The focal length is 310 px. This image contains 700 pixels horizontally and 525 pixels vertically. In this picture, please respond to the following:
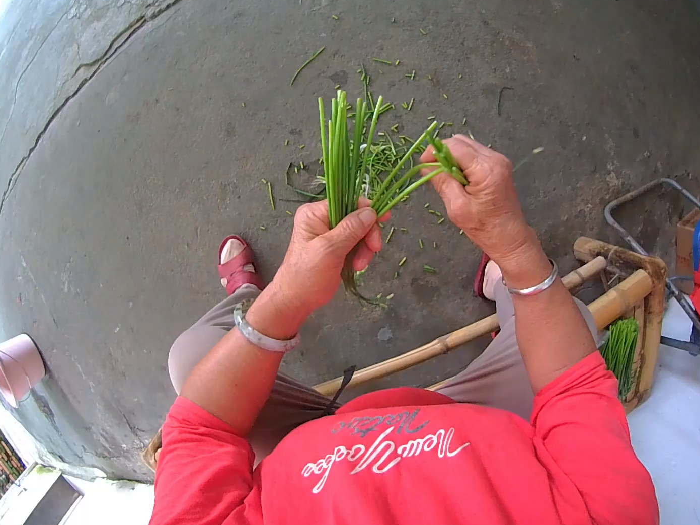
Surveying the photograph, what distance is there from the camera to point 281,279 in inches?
10.88

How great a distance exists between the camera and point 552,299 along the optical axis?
0.252m

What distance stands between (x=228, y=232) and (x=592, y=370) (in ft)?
2.507

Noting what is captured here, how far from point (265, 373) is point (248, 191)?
53.6cm

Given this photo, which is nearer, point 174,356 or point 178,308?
point 174,356

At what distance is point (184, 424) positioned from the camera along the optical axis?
9.80 inches

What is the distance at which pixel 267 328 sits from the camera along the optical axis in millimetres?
277

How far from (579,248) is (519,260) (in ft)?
2.144

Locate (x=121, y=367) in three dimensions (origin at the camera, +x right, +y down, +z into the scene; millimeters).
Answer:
(-842, 392, 868)

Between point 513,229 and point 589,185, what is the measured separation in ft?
2.358

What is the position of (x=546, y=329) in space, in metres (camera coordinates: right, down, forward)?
(0.192, 0.067, 0.257)

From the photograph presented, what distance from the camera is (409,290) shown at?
30.01 inches

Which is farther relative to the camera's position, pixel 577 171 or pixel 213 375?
pixel 577 171

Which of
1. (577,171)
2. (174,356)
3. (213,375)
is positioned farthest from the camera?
(577,171)

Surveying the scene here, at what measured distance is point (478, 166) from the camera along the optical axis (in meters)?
0.228

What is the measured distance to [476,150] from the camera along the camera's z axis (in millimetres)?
234

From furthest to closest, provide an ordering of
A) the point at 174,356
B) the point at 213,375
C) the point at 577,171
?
the point at 577,171 > the point at 174,356 > the point at 213,375

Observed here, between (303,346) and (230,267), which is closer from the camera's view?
(230,267)

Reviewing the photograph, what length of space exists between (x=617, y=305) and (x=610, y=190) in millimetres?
457

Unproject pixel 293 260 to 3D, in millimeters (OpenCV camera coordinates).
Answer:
(-49, -1, 268)

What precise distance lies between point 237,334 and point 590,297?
3.139 ft

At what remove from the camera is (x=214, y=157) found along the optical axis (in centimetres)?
69.5

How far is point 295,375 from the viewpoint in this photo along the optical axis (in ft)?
2.678
